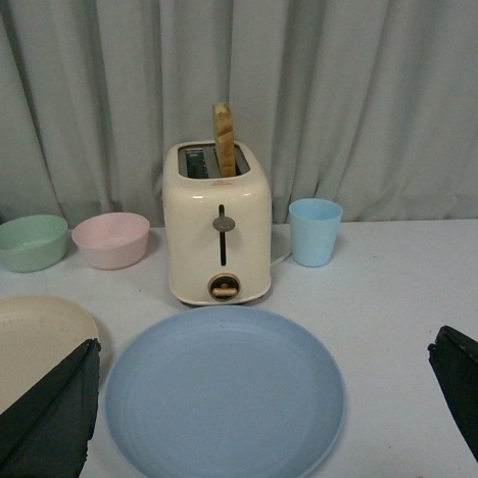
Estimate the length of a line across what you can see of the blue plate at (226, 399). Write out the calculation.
Physical span ~ 22.0 cm
Edges: (105, 398), (344, 398)
Apparent span = 344 - 105 = 239 px
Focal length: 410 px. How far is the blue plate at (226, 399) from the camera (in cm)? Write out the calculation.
Distance = focal length * physical span / apparent span = 410 * 22.0 / 239 = 37.7 cm
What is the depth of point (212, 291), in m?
0.490
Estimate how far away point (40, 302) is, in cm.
51.3
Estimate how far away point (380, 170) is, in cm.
65.7
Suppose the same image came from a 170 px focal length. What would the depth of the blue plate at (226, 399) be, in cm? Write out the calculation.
Distance = focal length * physical span / apparent span = 170 * 22.0 / 239 = 15.6 cm
